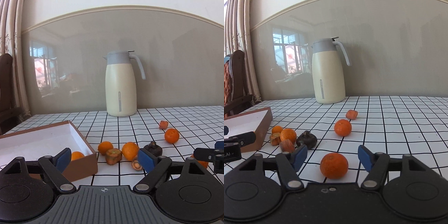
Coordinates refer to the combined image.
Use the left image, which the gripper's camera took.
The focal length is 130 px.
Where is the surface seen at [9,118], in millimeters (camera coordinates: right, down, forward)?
(-535, 28, 517)

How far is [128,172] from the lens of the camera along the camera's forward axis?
0.217m

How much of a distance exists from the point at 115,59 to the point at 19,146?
1.498ft

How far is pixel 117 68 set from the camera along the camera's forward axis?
0.481 meters

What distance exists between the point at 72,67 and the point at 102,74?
0.526ft

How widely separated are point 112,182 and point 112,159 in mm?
52

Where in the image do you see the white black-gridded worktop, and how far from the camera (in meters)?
[191,120], 0.429 meters

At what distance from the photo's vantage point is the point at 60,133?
367 millimetres

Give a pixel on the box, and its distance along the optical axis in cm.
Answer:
(80, 165), 19.5 cm

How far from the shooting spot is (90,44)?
581mm

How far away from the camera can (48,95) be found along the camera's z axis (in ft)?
2.146

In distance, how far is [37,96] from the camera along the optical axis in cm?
65.8

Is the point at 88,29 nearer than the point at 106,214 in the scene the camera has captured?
No

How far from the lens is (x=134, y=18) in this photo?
0.533 meters

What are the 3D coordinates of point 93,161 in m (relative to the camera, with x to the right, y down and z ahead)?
(-0.030, 0.083, 0.207)

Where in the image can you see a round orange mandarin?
(77, 155)

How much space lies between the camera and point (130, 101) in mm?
514

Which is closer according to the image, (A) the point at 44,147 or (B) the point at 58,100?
(A) the point at 44,147

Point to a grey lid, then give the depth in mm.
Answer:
(118, 58), 473 mm

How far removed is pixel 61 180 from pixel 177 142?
315 mm

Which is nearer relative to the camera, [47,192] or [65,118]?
[47,192]
